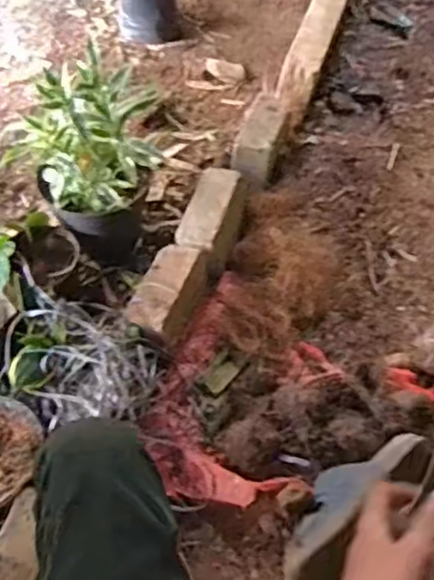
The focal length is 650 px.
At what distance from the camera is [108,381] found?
1.00 m

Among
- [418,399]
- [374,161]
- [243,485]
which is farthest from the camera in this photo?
[374,161]

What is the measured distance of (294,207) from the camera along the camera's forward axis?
1404 mm

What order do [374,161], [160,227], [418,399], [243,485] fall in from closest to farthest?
[243,485], [418,399], [160,227], [374,161]

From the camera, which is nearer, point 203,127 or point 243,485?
point 243,485

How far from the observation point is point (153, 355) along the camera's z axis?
1.04m

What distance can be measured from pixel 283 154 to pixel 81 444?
1.04 metres

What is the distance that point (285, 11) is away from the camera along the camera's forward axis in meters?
1.83

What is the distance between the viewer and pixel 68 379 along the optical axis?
1024 mm

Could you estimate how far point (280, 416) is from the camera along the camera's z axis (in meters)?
1.09

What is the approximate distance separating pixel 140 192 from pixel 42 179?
18.3cm

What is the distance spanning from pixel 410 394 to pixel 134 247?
0.61 metres

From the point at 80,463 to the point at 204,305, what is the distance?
27.38 inches

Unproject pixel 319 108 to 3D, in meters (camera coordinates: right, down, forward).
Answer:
(0.244, -0.434, 1.580)

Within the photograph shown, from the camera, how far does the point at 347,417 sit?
109.9 centimetres

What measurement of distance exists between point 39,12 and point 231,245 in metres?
0.98

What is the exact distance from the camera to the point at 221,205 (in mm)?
1218

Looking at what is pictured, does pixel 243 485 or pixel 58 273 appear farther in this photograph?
pixel 58 273

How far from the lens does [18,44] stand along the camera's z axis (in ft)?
5.58

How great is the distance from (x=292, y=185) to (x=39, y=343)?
2.225ft

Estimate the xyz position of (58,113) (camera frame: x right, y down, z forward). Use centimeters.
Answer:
(-27.3, -30.3, 110.8)

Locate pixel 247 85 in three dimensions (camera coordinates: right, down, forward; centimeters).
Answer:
(7.5, -51.5, 165.1)

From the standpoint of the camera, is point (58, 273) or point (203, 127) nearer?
point (58, 273)
